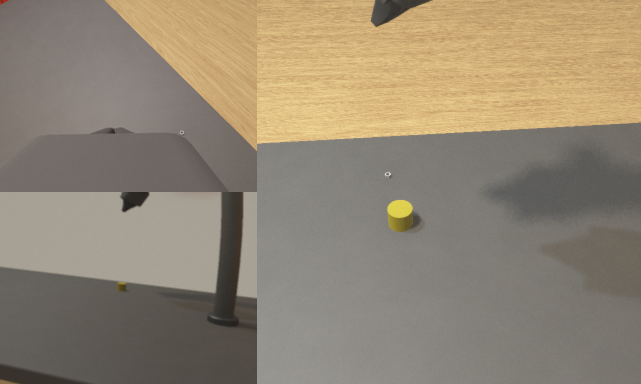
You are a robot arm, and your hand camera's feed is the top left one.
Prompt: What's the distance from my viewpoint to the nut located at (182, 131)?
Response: 44.6 cm

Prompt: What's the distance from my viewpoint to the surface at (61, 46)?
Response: 67.3 cm

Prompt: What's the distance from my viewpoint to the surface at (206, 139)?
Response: 43.3 cm

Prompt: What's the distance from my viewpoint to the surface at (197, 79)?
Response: 132.7 cm

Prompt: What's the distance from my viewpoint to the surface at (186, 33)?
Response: 154.7 cm

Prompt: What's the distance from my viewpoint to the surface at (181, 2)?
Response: 173.6 cm

